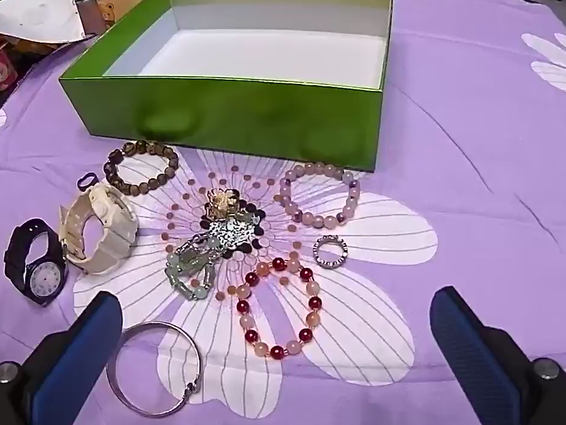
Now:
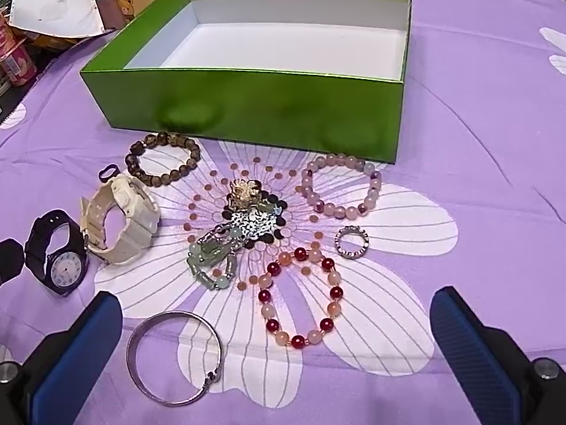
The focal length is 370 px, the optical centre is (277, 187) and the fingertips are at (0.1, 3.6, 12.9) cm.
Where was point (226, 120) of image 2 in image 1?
[204, 128]
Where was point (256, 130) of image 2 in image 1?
[235, 139]
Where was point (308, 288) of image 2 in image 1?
[287, 298]
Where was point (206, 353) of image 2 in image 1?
[185, 363]
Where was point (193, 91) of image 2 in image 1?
[172, 99]
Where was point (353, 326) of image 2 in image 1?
[332, 336]
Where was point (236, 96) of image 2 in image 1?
[215, 104]
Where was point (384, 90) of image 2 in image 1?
[362, 99]
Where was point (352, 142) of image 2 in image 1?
[331, 151]
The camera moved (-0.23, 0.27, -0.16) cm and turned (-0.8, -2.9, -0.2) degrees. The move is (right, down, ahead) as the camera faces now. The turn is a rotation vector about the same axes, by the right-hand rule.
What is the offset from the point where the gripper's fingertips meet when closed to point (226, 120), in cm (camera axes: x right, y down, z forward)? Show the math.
Same point in image 1: (204, 128)
Lens distortion: small
With the camera's turn undone = (204, 128) rotated by (0.8, 2.9, 0.2) degrees = (223, 123)
Parallax in x = 223 - 226 = -3 px, too small to triangulate
Estimated depth ≈ 28.5 cm
Right of the camera ≈ -4.1 cm
Down from the camera ≈ -5.2 cm
Offset = (right, down, depth) - fingertips = (-4.1, -5.2, 28.5) - (0.1, 3.6, 12.9) = (-4.2, -8.8, 15.6) cm
Between the fingers? no
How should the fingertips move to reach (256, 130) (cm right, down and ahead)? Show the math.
Same point in image 1: (235, 139)
Lens distortion: small
With the camera's turn undone = (235, 139) rotated by (0.8, 2.9, 0.2) degrees = (254, 134)
Parallax in y = 134 - 130 = 4 px, too small to triangulate
Estimated depth ≈ 28.4 cm
Right of the camera = (x - centre x) × depth / focal length = (256 - 277) × 28.4 / 370 = -1.6 cm
Down from the camera = (y - centre y) × depth / focal length = (130 - 187) × 28.4 / 370 = -4.4 cm
Offset = (right, down, depth) - fingertips = (-1.6, -4.4, 28.4) - (0.1, 3.6, 12.9) = (-1.7, -8.0, 15.5) cm
Between the fingers? no
